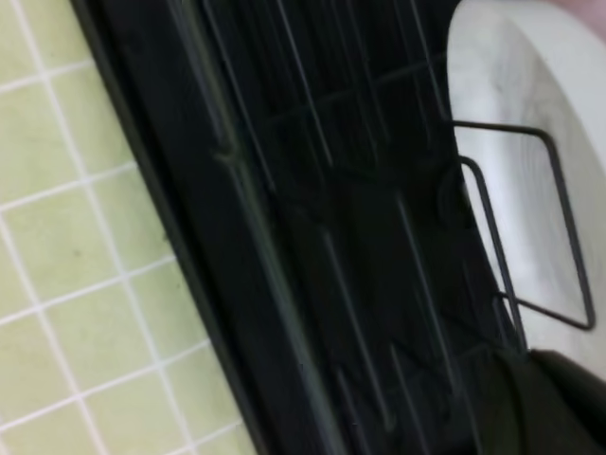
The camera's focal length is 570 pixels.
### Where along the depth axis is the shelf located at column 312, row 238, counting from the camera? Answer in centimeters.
31.5 cm

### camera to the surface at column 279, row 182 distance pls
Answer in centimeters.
30.4 cm

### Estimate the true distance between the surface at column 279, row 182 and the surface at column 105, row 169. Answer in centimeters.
8.7 cm

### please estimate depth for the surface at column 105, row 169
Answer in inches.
11.1 in

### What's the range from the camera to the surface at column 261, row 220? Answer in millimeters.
305 mm

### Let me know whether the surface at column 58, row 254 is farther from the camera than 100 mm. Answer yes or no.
Yes

